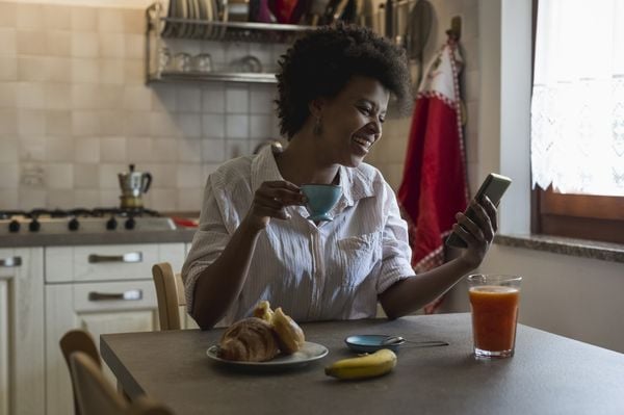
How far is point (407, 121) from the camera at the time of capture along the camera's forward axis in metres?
3.59

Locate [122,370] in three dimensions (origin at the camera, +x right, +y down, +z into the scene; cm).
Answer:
(-30, 26, 141)

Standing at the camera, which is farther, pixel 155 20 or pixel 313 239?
pixel 155 20

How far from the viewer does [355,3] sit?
3.81m

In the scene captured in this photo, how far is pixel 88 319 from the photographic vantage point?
3150 mm

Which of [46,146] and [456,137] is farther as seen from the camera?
[46,146]

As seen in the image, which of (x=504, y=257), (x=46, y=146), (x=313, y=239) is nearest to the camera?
(x=313, y=239)

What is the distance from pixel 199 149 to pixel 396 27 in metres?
1.05

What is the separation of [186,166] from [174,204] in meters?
0.18

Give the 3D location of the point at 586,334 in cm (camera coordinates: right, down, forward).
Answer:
(78, 36, 251)

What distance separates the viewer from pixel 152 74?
3.77 m

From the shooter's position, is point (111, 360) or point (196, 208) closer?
point (111, 360)

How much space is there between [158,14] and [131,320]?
4.34ft

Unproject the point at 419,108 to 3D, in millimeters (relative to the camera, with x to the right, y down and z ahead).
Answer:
(389, -357, 3184)

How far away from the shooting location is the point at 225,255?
169 centimetres

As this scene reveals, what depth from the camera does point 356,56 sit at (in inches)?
73.3

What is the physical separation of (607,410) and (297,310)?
0.81 metres

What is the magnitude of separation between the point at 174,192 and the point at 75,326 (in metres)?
0.97

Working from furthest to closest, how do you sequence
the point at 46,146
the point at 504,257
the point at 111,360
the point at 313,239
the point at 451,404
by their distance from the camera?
the point at 46,146 → the point at 504,257 → the point at 313,239 → the point at 111,360 → the point at 451,404

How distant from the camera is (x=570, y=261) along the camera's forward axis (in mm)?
2582

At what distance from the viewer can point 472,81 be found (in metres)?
3.08

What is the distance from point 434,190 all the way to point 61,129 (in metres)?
1.67

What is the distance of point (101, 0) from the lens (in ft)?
12.4
